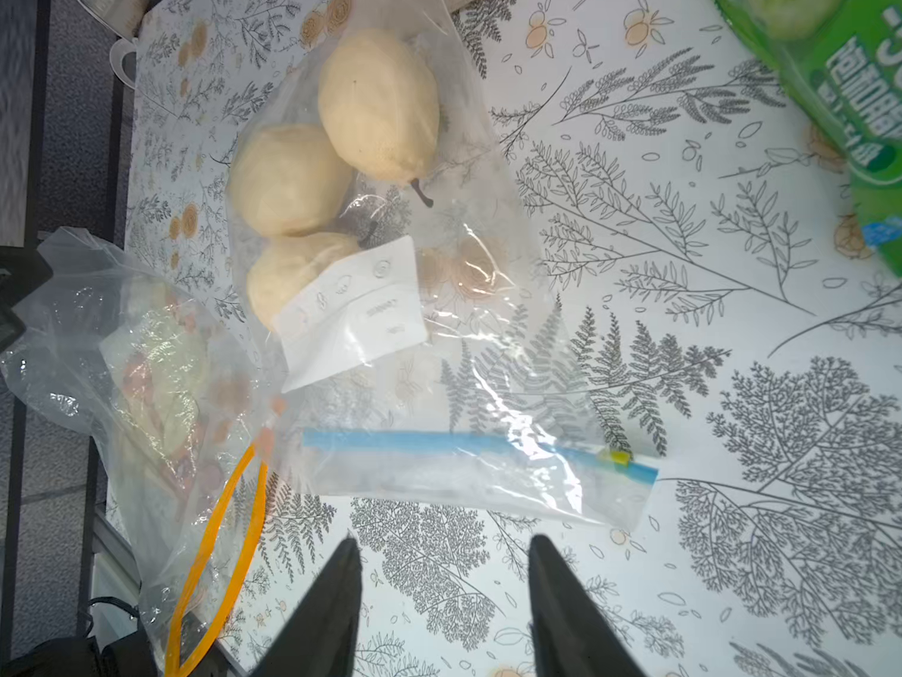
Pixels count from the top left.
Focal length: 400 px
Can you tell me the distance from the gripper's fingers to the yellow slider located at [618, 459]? roughly 5.6 in
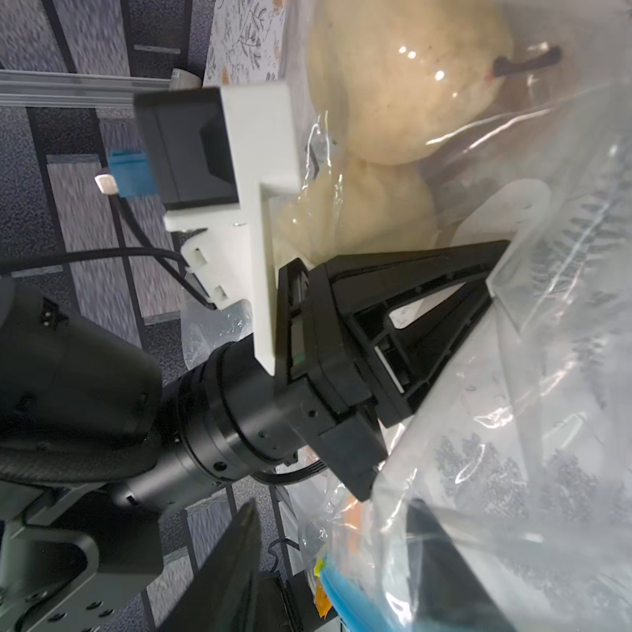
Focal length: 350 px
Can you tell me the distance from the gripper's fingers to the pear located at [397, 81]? roughly 5.1 in
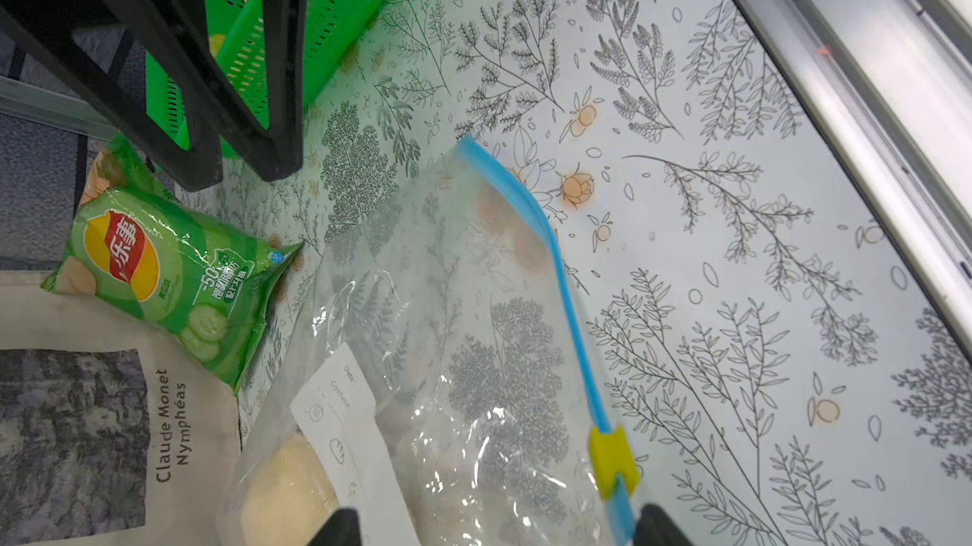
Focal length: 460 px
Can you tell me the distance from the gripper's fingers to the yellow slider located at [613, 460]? roughly 5.8 in
